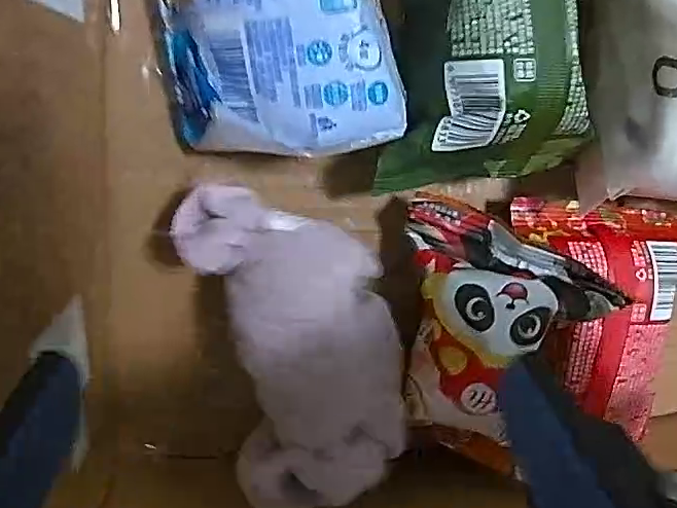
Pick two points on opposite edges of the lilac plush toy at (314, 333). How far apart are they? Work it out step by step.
Actual size ≈ 4.8 cm
Edges: (236, 355), (390, 313)
Apparent size = √((390 - 236)² + (355 - 313)²) = 160 px
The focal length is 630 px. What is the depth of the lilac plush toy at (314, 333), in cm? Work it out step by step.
Depth = focal length × actual size / apparent size = 630 × 4.8 / 160 = 18.9 cm
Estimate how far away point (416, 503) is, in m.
0.193
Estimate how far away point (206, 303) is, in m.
0.212
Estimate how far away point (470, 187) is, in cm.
21.6
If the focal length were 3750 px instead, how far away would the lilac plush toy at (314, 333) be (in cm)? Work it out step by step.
Depth = focal length × actual size / apparent size = 3750 × 4.8 / 160 = 112.5 cm
